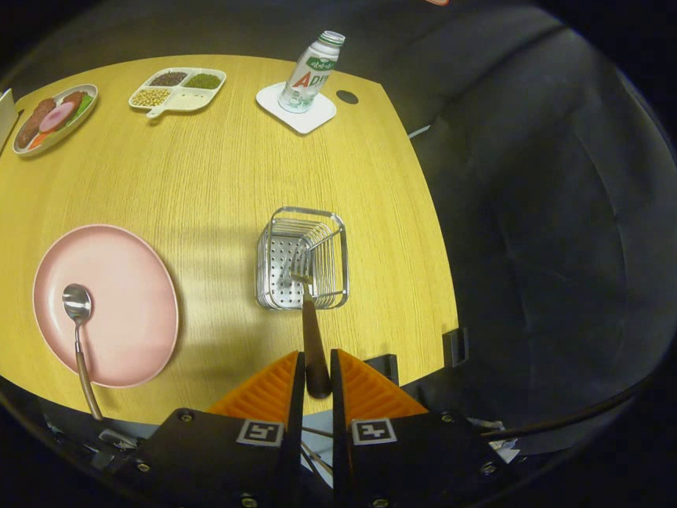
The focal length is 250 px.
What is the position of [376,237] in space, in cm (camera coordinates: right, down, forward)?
(6.2, -3.0, 40.8)

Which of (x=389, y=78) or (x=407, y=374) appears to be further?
(x=389, y=78)

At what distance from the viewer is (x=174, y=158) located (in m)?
0.282

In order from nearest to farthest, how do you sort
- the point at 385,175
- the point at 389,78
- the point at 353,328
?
the point at 353,328 < the point at 385,175 < the point at 389,78

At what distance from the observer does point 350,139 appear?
17.85 inches

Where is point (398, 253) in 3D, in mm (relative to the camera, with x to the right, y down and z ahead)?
(101, 0, 419)

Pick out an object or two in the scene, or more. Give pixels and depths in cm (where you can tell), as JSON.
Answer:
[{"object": "fork", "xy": [310, 331]}, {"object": "spoon", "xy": [77, 302]}, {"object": "yellow wooden table", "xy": [222, 174], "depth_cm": 31.4}, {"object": "wire cutlery holder", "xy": [303, 258]}, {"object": "pink plate", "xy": [107, 302]}, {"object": "bottle", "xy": [312, 71], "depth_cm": 29.8}]

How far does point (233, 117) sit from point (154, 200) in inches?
8.63

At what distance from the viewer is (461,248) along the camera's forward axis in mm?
745

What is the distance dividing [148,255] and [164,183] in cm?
12.6

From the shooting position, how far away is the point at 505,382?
62.8cm

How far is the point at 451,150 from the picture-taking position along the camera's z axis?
2.196 ft

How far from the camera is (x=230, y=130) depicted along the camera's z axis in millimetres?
338

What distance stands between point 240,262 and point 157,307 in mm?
123

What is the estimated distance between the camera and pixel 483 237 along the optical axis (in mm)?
666

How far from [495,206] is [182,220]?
0.735m

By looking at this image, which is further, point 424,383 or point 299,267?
point 424,383

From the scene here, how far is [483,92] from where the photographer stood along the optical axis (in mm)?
482
